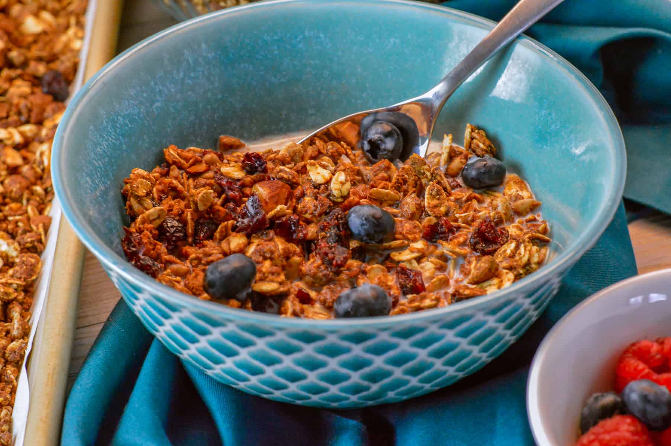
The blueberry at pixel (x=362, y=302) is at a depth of 0.270 metres.
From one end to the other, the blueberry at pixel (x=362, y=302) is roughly 0.015 metres.
